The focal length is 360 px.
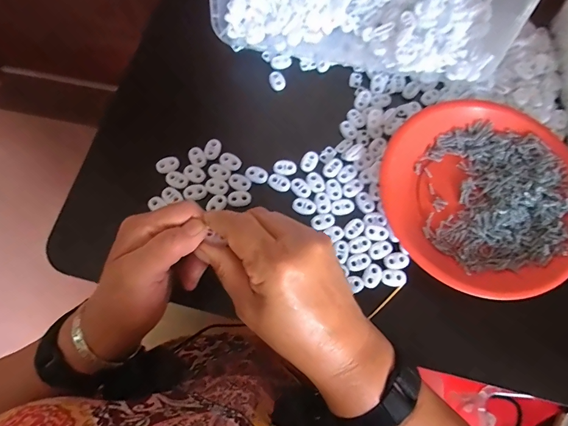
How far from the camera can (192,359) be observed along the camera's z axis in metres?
0.366

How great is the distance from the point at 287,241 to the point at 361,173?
17.8cm

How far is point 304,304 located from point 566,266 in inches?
10.23

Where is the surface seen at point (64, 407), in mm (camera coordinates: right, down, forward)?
(-143, 127, 235)

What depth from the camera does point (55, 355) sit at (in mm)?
257

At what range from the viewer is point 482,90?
38.5 cm

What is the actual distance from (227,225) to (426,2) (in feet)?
1.073

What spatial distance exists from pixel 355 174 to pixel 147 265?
8.74 inches

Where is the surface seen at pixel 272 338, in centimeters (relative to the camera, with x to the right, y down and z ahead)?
(-0.7, 7.9, 22.6)

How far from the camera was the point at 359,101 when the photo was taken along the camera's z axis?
38.8cm

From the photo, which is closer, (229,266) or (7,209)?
(229,266)

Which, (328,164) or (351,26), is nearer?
(328,164)

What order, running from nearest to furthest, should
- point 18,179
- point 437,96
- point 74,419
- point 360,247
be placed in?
point 74,419 → point 360,247 → point 437,96 → point 18,179

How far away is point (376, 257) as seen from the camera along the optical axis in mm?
340

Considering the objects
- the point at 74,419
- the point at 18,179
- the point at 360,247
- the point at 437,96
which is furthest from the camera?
the point at 18,179

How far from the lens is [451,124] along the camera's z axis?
1.221 feet

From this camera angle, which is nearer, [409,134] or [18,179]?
[409,134]

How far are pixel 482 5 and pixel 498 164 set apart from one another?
0.548 feet

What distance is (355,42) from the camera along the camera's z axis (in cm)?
40.8

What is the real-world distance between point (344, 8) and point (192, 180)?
25.7 centimetres

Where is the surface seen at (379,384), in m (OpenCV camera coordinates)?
(0.062, 0.112, 0.234)

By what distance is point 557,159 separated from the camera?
1.153 feet

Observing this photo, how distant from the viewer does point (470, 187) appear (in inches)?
14.11
